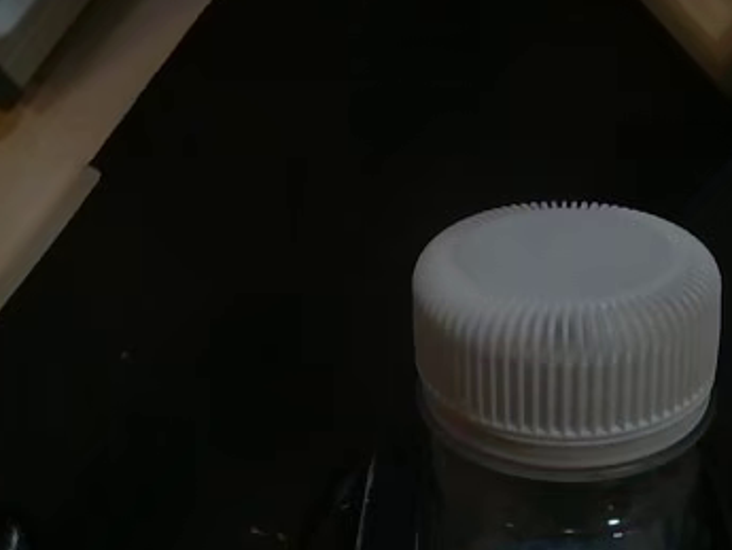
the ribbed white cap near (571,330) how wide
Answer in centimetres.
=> About 2.7 centimetres.
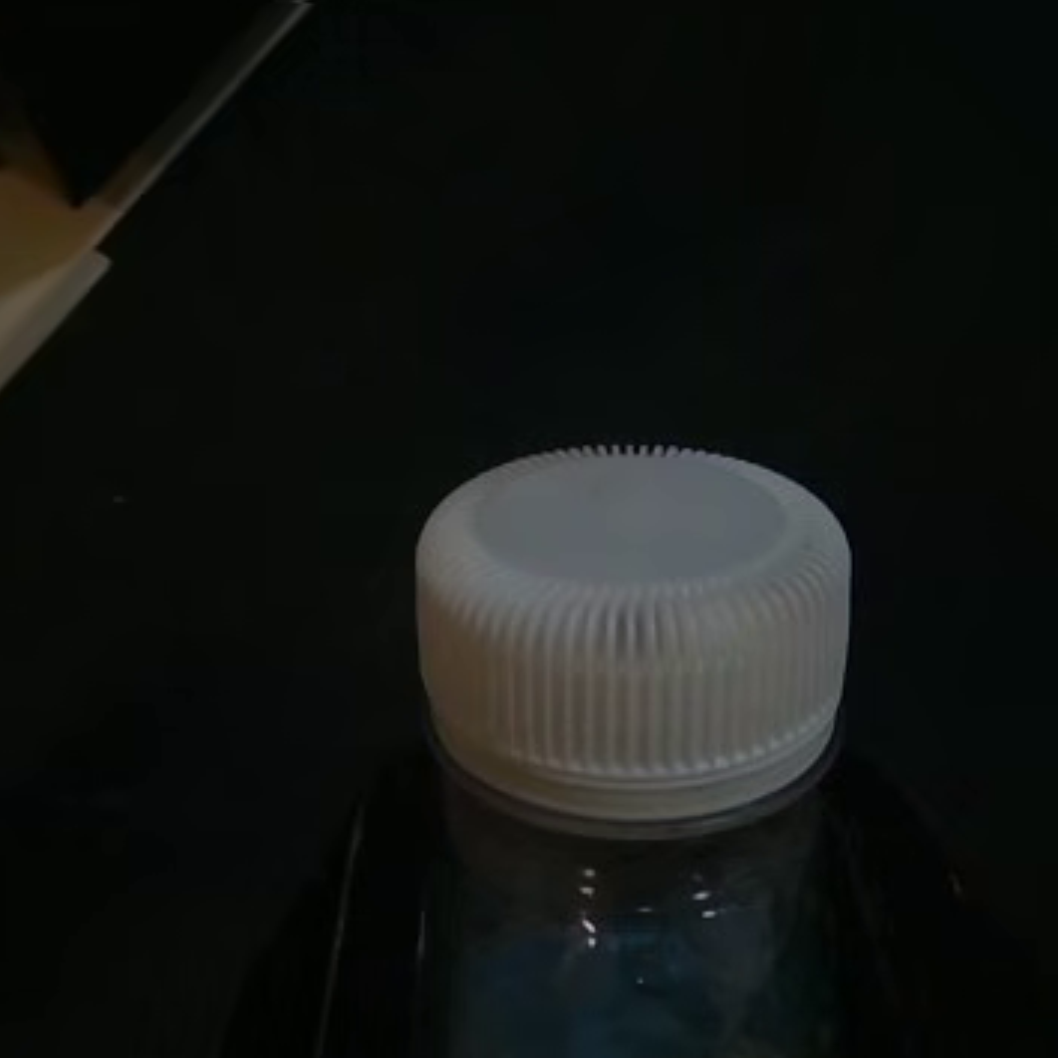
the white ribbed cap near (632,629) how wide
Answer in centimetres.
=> About 2.7 centimetres.
